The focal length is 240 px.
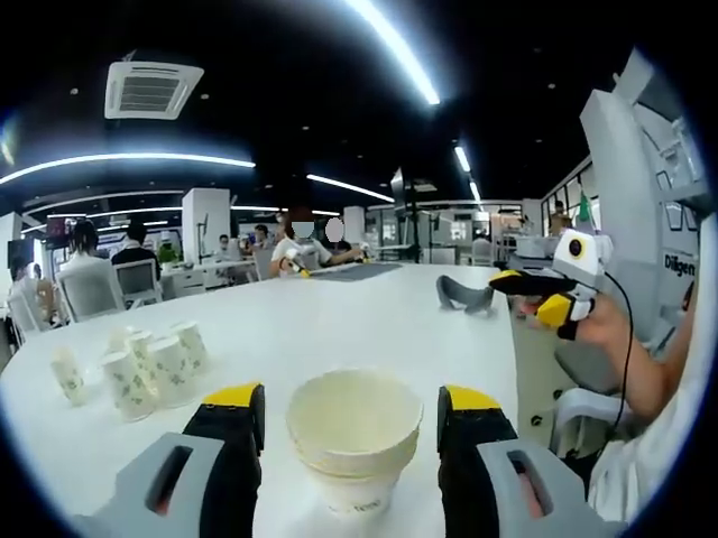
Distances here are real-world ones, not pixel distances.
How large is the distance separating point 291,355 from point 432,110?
10.745 ft

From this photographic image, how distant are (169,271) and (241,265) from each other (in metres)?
1.090

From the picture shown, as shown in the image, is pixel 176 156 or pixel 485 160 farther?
pixel 485 160

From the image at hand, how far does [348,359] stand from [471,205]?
5796 mm

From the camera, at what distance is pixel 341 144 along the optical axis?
345.0 cm

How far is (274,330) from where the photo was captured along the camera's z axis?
0.515 m

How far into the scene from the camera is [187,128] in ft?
6.908

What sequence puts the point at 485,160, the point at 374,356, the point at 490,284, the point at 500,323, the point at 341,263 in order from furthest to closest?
the point at 485,160 → the point at 341,263 → the point at 500,323 → the point at 374,356 → the point at 490,284

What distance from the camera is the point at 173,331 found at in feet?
0.912

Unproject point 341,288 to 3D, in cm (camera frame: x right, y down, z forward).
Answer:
(-6.3, 3.2, 97.0)

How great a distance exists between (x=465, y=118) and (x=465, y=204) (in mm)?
2879

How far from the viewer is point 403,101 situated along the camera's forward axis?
2.274 meters

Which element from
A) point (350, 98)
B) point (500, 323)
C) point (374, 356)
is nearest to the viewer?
point (374, 356)

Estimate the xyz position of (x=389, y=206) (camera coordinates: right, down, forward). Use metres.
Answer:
(0.736, -1.669, 5.152)

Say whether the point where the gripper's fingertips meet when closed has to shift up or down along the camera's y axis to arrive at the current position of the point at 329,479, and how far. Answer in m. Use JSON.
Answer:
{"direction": "down", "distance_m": 0.043}

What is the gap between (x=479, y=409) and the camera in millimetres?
80

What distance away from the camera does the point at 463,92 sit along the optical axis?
189.3 centimetres

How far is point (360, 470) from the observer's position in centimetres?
8.2

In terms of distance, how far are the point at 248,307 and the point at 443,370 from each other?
617mm

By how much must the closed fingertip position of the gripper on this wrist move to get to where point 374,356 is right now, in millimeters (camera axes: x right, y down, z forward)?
(31, 77, 261)

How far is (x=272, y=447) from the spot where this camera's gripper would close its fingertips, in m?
0.154

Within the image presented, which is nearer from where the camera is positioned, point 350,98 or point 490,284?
point 490,284

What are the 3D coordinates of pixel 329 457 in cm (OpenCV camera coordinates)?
(-1.2, 7.8, 8.3)

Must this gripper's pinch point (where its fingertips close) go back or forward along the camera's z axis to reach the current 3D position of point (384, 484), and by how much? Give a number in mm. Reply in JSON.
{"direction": "back", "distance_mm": 37}

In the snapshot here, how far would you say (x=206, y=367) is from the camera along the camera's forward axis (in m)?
0.313

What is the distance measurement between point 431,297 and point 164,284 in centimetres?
247.1
